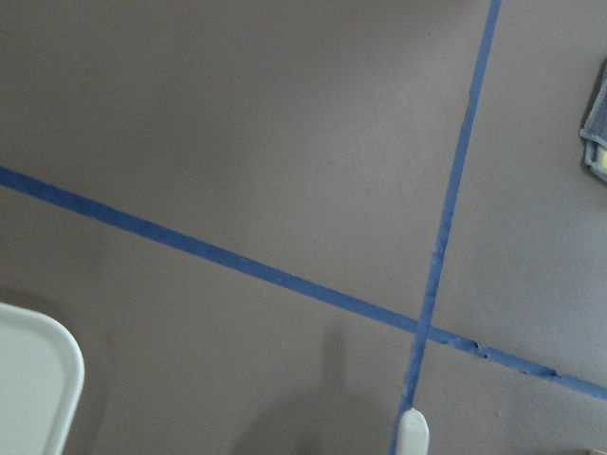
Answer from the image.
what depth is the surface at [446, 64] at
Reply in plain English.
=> The surface at [446, 64] is at a depth of 0.359 metres.
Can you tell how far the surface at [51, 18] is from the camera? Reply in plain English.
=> The surface at [51, 18] lies at roughly 0.267 metres from the camera.
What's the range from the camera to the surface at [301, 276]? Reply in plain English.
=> The camera is separated from the surface at [301, 276] by 0.298 metres.
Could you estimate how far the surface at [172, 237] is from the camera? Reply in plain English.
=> In this image, the depth of the surface at [172, 237] is roughly 0.275 metres.
